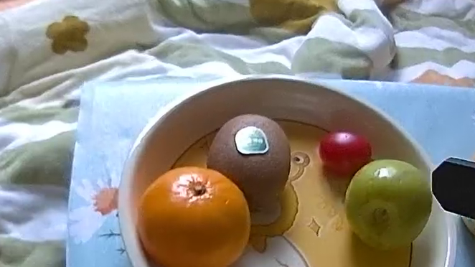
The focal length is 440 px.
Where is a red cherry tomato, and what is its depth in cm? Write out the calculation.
Position in the image: (344, 151)
Edges: (345, 131), (345, 176)
Apparent size = 176 - 131 = 45 px
Real size ~ 2.9 cm
Depth = focal length * real size / apparent size = 440 * 2.9 / 45 = 28.4 cm
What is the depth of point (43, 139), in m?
0.502
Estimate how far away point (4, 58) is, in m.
0.588
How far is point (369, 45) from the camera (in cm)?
56.3
